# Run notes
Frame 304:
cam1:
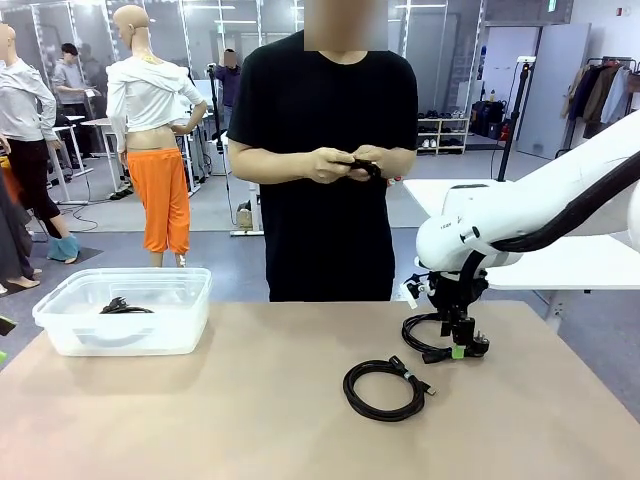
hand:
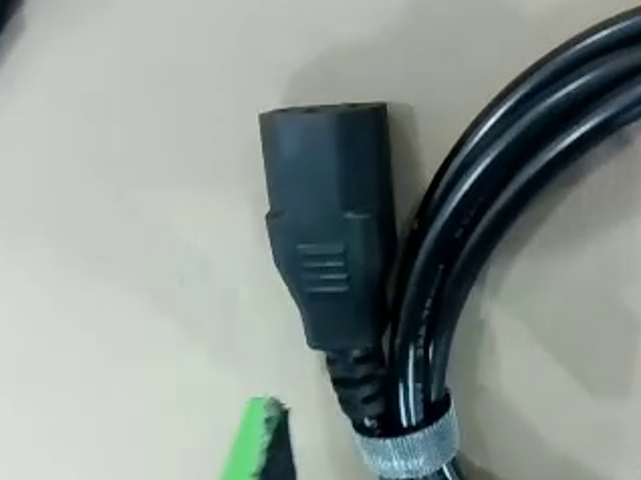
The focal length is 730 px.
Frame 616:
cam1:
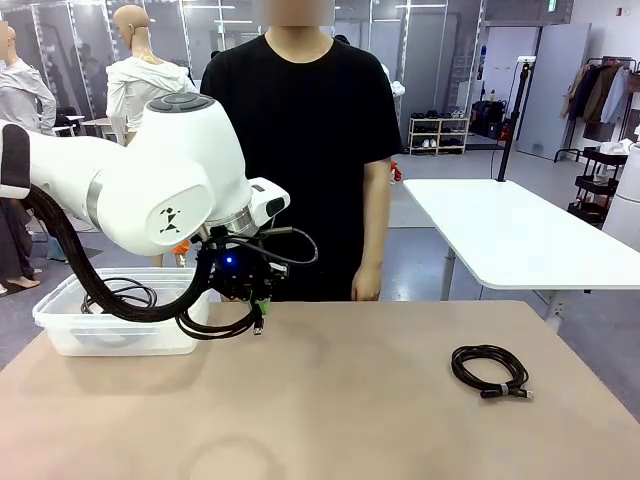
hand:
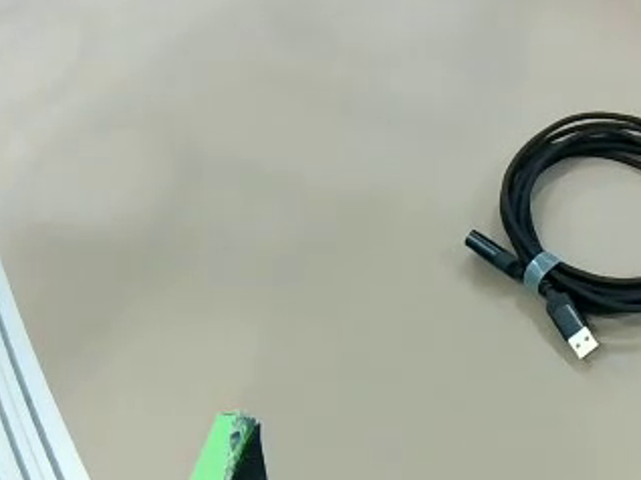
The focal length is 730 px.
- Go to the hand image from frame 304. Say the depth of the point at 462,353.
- Depth: 15 centimeters.
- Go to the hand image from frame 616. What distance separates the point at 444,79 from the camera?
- About 49 centimeters from the camera.
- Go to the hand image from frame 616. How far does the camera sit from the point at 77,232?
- 50 centimeters.
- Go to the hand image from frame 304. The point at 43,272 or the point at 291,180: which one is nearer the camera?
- The point at 291,180 is nearer the lens.
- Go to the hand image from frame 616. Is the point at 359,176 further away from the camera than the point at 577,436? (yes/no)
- Yes
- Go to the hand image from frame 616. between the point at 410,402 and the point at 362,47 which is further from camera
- The point at 362,47.
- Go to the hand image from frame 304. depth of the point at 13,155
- I'd estimate 16 centimeters.
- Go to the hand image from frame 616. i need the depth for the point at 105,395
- It's about 41 centimeters away.
